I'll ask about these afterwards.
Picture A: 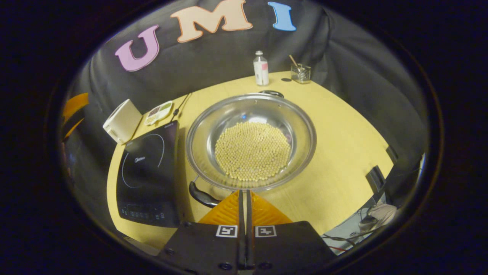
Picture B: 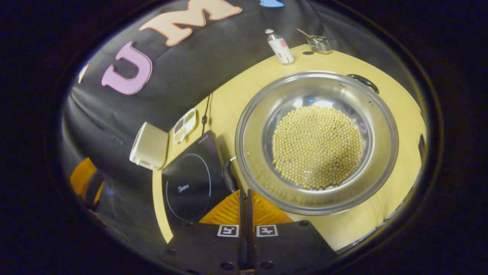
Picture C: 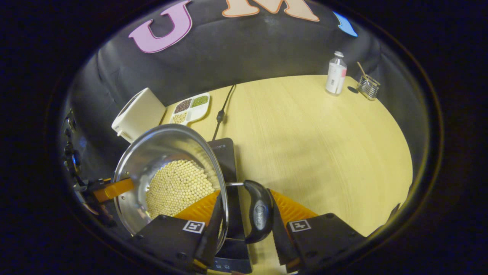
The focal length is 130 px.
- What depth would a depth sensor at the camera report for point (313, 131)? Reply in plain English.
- Point (313, 131) sits about 0.269 meters away.
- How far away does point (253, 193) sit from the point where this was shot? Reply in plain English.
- Roughly 0.117 meters from the viewpoint.
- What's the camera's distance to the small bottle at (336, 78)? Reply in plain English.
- The small bottle at (336, 78) sits about 0.259 meters away.
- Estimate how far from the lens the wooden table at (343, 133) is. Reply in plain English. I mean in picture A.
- Close to 0.283 meters.
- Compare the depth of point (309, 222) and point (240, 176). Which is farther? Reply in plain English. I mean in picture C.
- Point (240, 176) is further away.
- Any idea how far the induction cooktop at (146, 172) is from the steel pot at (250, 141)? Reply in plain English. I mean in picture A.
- 0.288 meters
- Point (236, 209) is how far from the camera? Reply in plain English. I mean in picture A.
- The depth is 0.098 meters.
